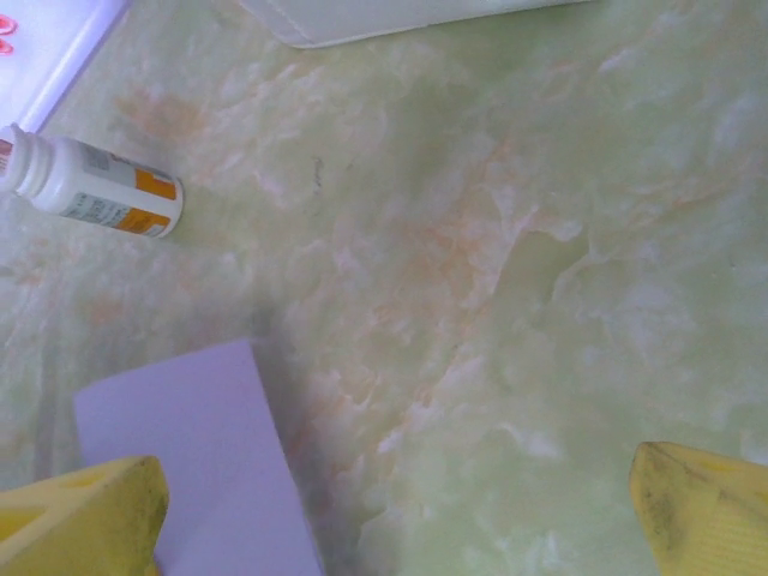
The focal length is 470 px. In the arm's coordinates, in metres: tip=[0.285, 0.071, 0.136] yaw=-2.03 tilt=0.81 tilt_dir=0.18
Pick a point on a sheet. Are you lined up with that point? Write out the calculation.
Sheet: at (198, 468)
Going straight down, the gripper lands at: (551, 418)
Offset right in the image ≈ -0.144 m
Offset up in the image ≈ -0.021 m
Image right, in the arm's axes = (cos(yaw), sin(yaw)) = (cos(-2.03), sin(-2.03)) = (-0.443, -0.896)
Image up, in the arm's axes = (-sin(yaw), cos(yaw)) = (0.896, -0.443)
Move = offset right × image right + offset up × image up = -0.144 × (-0.443, -0.896) + (-0.021) × (0.896, -0.443) = (0.045, 0.138) m
Goal = tip + move = (0.285, 0.071) + (0.045, 0.138) = (0.330, 0.209) m
Length of the move = √(0.045² + 0.138²) = 0.145 m
Lined up (within 0.02 m)? 0.145 ≥ 0.02, so no
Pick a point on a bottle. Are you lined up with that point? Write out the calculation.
Bottle: at (102, 192)
Going straight down, the gripper lands at: (551, 418)
Offset right in the image ≈ -0.252 m
Offset up in the image ≈ 0.140 m
Image right, in the arm's axes = (cos(yaw), sin(yaw)) = (cos(-2.03), sin(-2.03)) = (-0.443, -0.896)
Image up, in the arm's axes = (-sin(yaw), cos(yaw)) = (0.896, -0.443)
Move = offset right × image right + offset up × image up = -0.252 × (-0.443, -0.896) + 0.140 × (0.896, -0.443) = (0.237, 0.164) m
Goal = tip + move = (0.285, 0.071) + (0.237, 0.164) = (0.522, 0.235) m
Length of the move = √(0.237² + 0.164²) = 0.288 m
Lined up (within 0.02 m)? 0.288 ≥ 0.02, so no
